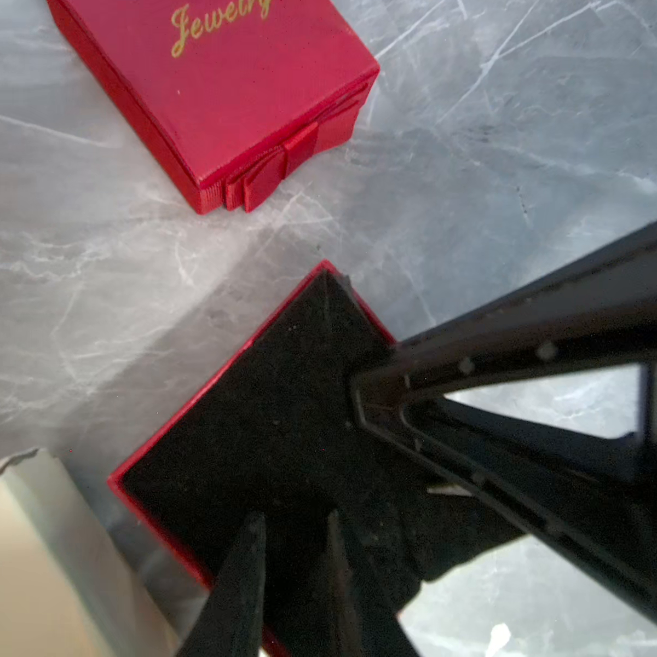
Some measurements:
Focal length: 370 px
Up-down offset from the TCP line to the small red box located at column 238, row 83, per the wrist camera (cm)? up by 9.9 centimetres
Report the depth value at the small red box located at column 238, row 83. In cm, please. 12.5 centimetres
Does the end effector need a leftward or rightward shift to align with the small red box located at column 238, row 83? left
